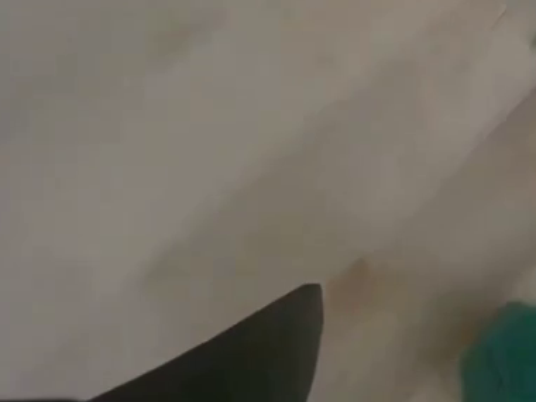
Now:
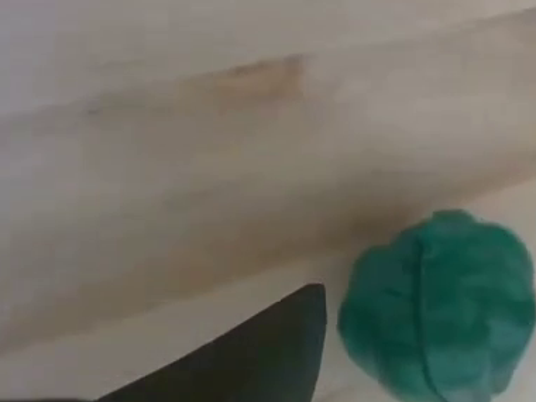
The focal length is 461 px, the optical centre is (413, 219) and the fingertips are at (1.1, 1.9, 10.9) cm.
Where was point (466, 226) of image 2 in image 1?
[522, 317]
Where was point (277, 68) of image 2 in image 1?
[348, 276]
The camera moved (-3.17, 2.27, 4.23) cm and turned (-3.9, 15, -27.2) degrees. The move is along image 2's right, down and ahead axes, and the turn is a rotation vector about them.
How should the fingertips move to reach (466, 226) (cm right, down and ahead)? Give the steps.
Match in image 1: (522, 317)
Lens distortion: small
Without the rotation = (522, 317) rotated by (3.9, -15, 27.2) degrees = (355, 294)
Disparity in x = 355 - 466 = -111 px
Pixels from centre = 355 - 413 = -58 px
Depth = (focal length × move right - pixels from centre × move ahead) / disparity = (461 × (-3.17) - (-58) × 4.23) / (-111) = (-1461.37 - (-245.34)) / (-111) = -1216.03 / (-111) = 11.0 cm
Right of the camera = (x - centre x) × depth / focal length = (466 - 413) × 11.0 / 461 = 1.3 cm
Down from the camera = (y - centre y) × depth / focal length = (226 - 219) × 11.0 / 461 = 0.2 cm
Offset = (right, down, depth) - fingertips = (1.3, 0.2, 11.0) - (1.1, 1.9, 10.9) = (0.2, -1.7, 0.1) cm
Between the fingers? maybe
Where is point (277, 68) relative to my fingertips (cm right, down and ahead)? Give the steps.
Match in image 1: (348, 276)
Lens distortion: small
Without the rotation = (348, 276) rotated by (3.9, -15, 27.2) degrees = (209, 180)
Disparity in y = 180 - 68 = 112 px
Pixels from centre = 180 - 219 = -39 px
Depth = (focal length × move down - pixels from centre × move ahead) / disparity = (461 × 2.27 - (-39) × 4.23) / 112 = (1046.47 - (-164.97)) / 112 = 1211.44 / 112 = 10.8 cm
Right of the camera = (x - centre x) × depth / focal length = (277 - 413) × 10.8 / 461 = -3.2 cm
Down from the camera = (y - centre y) × depth / focal length = (68 - 219) × 10.8 / 461 = -3.5 cm
Offset = (right, down, depth) - fingertips = (-3.2, -3.5, 10.8) - (1.1, 1.9, 10.9) = (-4.3, -5.4, -0.1) cm
Between the fingers? no
